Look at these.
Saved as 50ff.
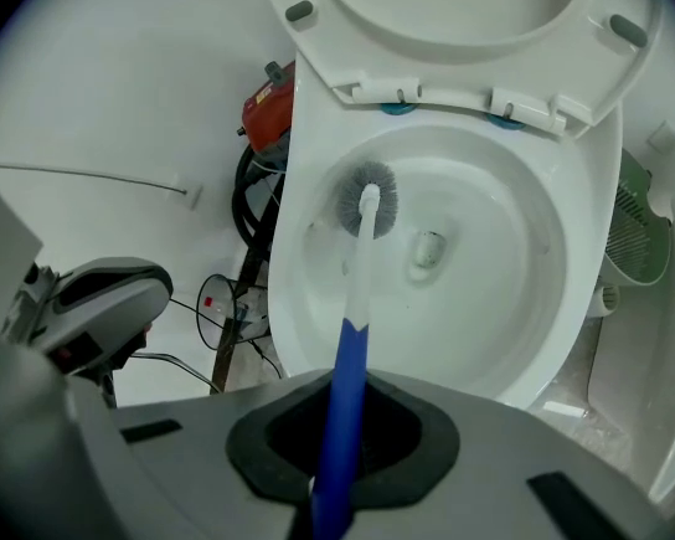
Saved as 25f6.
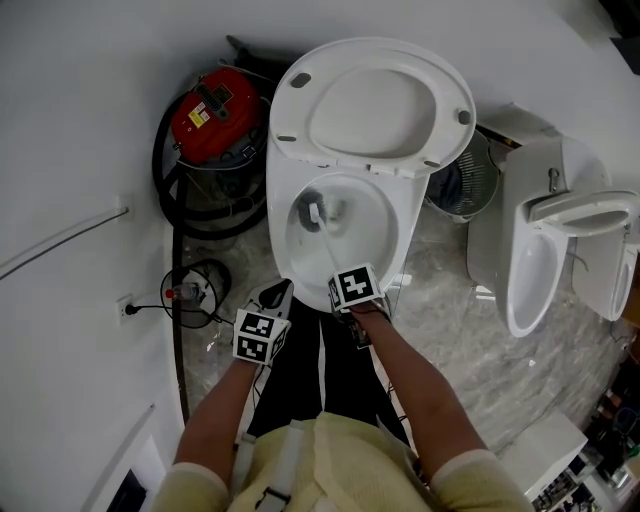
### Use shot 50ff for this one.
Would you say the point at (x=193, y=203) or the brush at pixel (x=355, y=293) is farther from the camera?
point at (x=193, y=203)

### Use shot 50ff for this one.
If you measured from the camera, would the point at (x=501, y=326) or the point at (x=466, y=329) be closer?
point at (x=501, y=326)

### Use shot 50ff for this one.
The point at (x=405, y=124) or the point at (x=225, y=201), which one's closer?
point at (x=405, y=124)

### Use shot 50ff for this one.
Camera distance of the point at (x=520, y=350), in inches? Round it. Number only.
5

